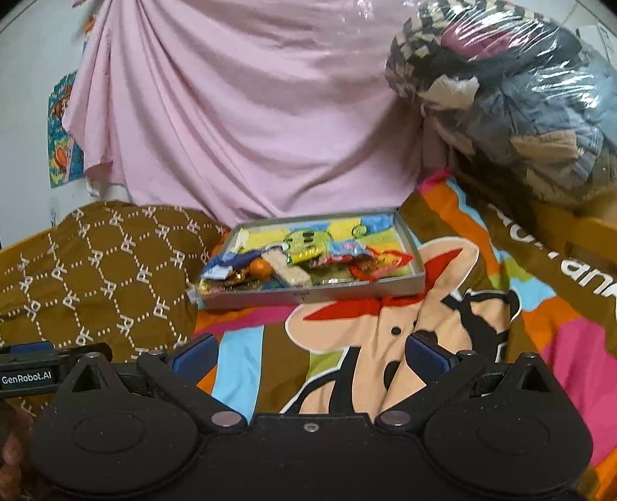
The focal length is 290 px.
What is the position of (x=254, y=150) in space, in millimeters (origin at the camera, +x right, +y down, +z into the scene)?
(-124, -229, 628)

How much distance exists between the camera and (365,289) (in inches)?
15.97

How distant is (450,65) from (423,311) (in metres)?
0.400

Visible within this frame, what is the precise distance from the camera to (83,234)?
42.8 cm

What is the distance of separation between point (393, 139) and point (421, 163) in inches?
3.63

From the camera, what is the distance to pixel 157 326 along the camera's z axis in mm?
418

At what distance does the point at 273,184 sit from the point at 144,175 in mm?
323

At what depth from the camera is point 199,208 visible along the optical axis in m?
0.633

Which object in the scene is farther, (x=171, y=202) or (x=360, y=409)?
(x=171, y=202)

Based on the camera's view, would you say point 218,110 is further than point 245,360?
Yes

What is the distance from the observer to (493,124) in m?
0.375

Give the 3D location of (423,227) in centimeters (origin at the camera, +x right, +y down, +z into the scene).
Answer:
(21.1, -4.4, 50.4)

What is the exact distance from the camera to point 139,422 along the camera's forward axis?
1.80 inches

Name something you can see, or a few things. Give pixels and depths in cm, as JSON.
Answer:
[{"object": "red packet", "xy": [380, 264], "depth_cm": 43.9}, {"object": "blue packet", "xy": [223, 268], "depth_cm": 46.1}, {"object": "striped cartoon blanket", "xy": [444, 328], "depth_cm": 31.2}, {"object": "pale wafer bar", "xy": [291, 272], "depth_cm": 44.9}, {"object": "orange round sweet", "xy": [259, 267], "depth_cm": 46.1}]

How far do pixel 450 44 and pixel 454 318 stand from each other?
430mm

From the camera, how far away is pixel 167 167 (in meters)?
0.613

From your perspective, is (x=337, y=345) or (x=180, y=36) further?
(x=180, y=36)

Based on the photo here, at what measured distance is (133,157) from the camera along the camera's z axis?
593 millimetres
